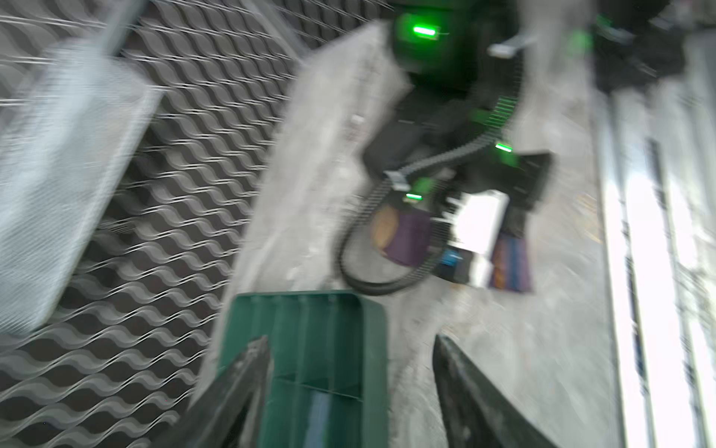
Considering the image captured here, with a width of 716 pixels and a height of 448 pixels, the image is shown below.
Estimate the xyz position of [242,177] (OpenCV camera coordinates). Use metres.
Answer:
(-0.313, -0.089, 0.719)

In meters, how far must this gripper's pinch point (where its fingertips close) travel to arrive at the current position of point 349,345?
0.31

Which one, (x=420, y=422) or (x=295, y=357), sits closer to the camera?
(x=420, y=422)

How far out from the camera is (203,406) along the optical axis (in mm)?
61

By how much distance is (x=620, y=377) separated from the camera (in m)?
0.24

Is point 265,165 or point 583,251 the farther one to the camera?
point 265,165

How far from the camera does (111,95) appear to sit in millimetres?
400

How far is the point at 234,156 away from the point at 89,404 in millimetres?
561

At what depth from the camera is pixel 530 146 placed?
35.3 cm

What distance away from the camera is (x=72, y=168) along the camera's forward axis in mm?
366

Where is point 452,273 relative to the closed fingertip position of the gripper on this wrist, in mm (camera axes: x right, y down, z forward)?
(98, 6, 148)

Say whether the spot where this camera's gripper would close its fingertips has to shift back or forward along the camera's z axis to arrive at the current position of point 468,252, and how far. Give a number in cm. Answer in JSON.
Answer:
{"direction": "forward", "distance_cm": 14.5}

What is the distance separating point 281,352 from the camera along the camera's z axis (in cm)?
41.2

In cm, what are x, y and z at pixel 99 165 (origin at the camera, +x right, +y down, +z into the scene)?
(-39.1, -6.5, 38.8)

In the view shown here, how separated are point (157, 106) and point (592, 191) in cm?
79.9

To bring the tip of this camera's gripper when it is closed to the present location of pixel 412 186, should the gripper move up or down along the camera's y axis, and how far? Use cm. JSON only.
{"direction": "up", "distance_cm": 7.0}

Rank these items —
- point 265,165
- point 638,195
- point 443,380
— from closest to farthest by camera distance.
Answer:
point 443,380 < point 638,195 < point 265,165

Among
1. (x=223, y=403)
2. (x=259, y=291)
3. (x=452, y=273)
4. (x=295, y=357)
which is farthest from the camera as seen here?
(x=259, y=291)

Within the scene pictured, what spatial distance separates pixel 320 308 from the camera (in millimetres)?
411

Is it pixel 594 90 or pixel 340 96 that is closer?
pixel 594 90

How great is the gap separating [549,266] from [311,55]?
32.11 inches

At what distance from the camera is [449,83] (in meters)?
0.19

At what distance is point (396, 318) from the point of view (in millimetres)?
376

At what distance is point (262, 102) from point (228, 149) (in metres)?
0.19

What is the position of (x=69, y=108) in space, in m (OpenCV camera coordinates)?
(-0.413, -0.139, 0.365)

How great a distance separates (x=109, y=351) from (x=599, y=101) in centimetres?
91.4

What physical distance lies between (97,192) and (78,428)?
427 millimetres
